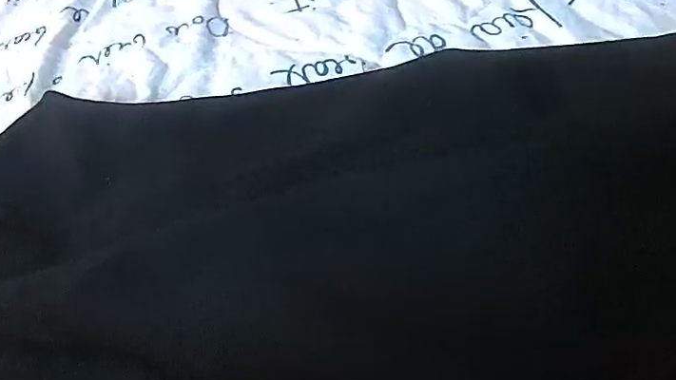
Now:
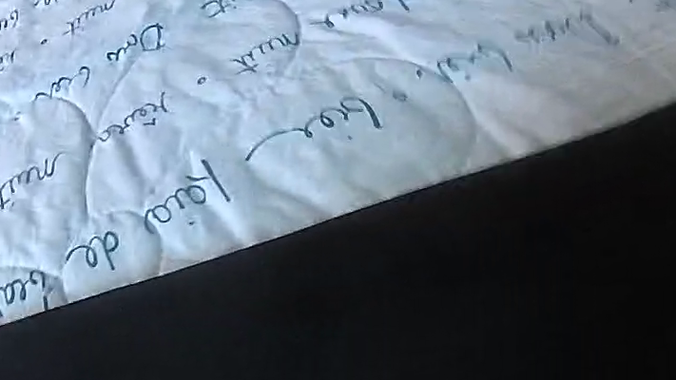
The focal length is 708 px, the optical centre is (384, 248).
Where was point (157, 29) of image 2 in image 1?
out of view
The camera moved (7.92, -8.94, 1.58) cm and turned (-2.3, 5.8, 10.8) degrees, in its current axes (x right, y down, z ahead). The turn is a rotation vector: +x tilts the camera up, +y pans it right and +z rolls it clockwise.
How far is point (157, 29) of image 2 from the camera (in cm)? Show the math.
Match in image 1: out of view, so can't triangulate
Estimated depth: about 34.2 cm
